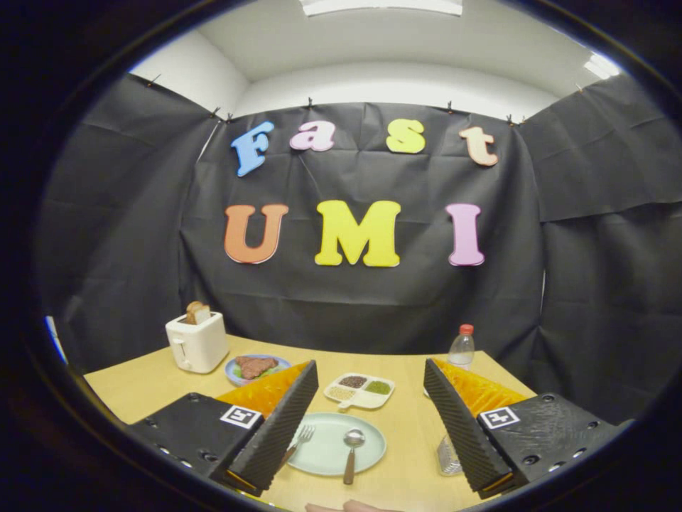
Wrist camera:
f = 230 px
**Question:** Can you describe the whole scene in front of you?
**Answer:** I see a light wooden table set with a white toaster holding bread, a plate of food, a sectioned tray, a pale green plate with a fork and spoon, and a clear bottle with a red cap. Behind it hangs a black cloth backdrop with colorful letters spelling "Fast UMI". My two gripper jaws reach in from the lower left and right.

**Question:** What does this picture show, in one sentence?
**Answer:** It shows a wide-angle view of a table with dishes, food and a toaster between two black gripper jaws, in front of a black backdrop with colorful letters.

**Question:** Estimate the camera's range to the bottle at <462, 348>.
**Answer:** 0.421 metres

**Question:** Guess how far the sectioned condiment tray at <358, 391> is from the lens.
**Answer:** 0.481 metres

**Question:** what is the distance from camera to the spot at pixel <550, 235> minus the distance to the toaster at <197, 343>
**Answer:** 0.248 metres

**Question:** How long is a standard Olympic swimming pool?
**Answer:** A standard Olympic swimming pool is 50 meters long.

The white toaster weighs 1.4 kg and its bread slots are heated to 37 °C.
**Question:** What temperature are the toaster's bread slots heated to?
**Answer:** The toaster's bread slots are heated to 37 °C.

